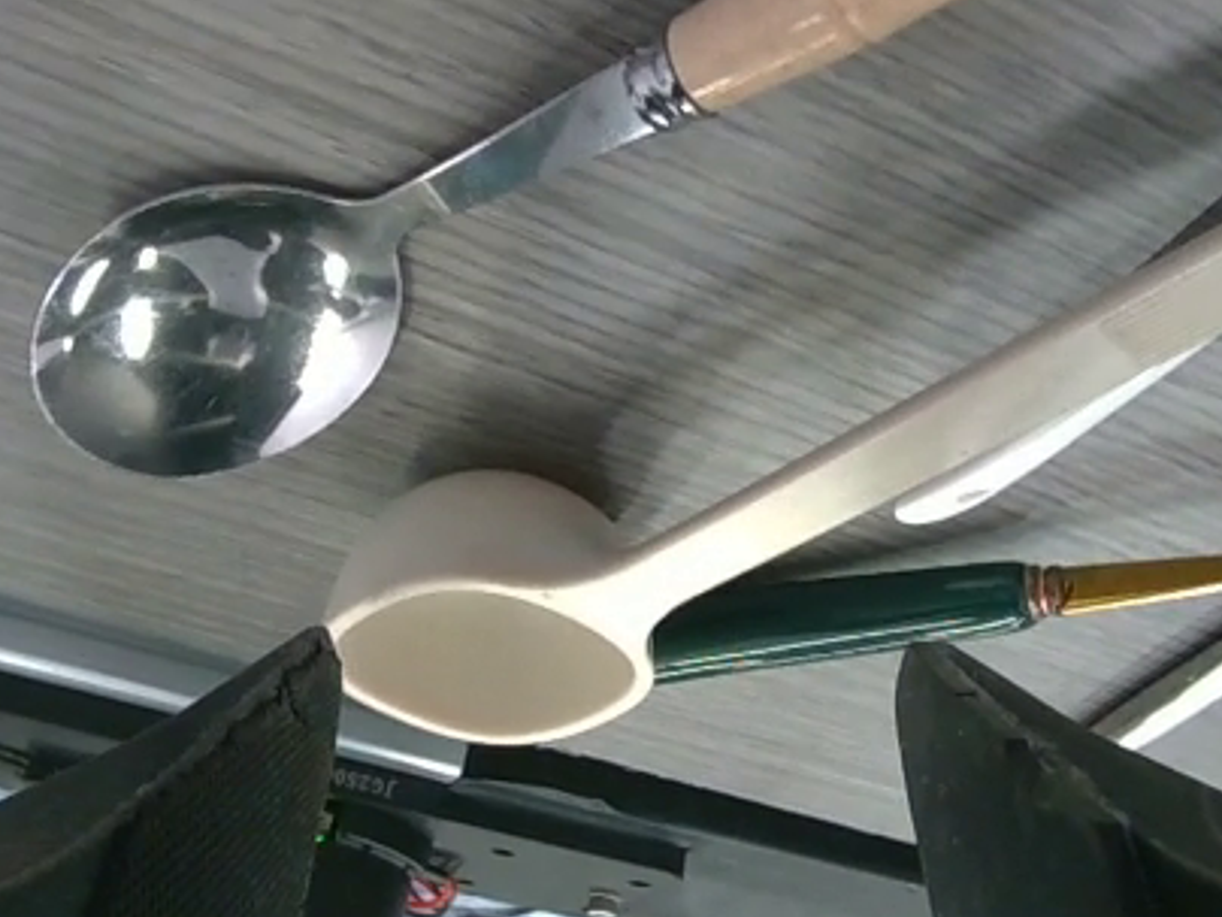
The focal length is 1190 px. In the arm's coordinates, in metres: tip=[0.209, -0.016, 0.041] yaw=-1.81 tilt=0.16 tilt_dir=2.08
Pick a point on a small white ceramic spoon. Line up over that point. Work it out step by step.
Small white ceramic spoon: pixel (503, 646)
Spot straight below the gripper: (635, 608)
Offset right in the picture ≈ -0.021 m
Offset up in the picture ≈ -0.026 m
Picture right, in the arm's axes = (cos(yaw), sin(yaw)) = (cos(-1.81), sin(-1.81)) = (-0.237, -0.972)
Picture up, in the arm's axes = (-sin(yaw), cos(yaw)) = (0.972, -0.237)
Move = offset right · picture right + offset up · picture up = -0.021 · (-0.237, -0.972) + (-0.026) · (0.972, -0.237) = (-0.020, 0.027) m
New position = tip + move = (0.209, -0.016) + (-0.020, 0.027) = (0.189, 0.011) m
Distance to move = √((-0.020)² + 0.027²) = 0.034 m
Already lined up (within 0.02 m)? 0.034 ≥ 0.02, so no
